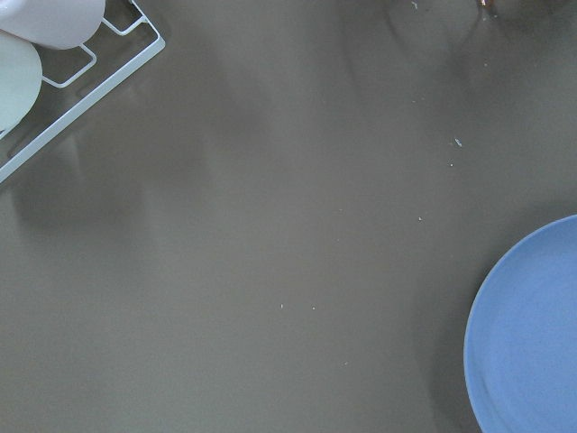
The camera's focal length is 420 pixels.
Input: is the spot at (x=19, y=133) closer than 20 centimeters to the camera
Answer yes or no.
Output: no
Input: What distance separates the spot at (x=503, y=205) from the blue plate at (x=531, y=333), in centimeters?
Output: 10.5 centimeters
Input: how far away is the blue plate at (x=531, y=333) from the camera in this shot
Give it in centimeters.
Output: 33.3 centimeters
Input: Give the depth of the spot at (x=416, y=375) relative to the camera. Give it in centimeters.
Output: 34.1 centimeters
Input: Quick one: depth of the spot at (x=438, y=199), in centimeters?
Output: 35.1 centimeters
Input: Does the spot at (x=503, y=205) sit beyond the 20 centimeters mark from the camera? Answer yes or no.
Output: yes
